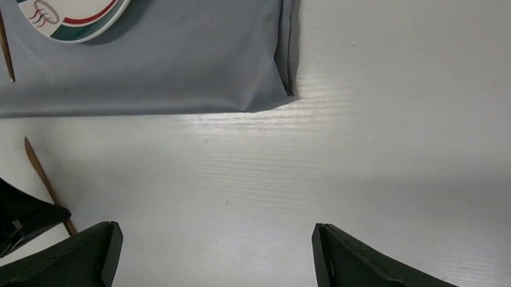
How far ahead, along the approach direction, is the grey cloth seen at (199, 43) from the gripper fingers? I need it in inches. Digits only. 9.1
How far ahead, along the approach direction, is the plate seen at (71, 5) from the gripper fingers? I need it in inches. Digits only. 12.2
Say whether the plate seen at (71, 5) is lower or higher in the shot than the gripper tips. higher
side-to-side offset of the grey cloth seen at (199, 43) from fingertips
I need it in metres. left by 0.023
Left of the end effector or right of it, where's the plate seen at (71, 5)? left
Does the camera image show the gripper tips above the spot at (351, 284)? yes
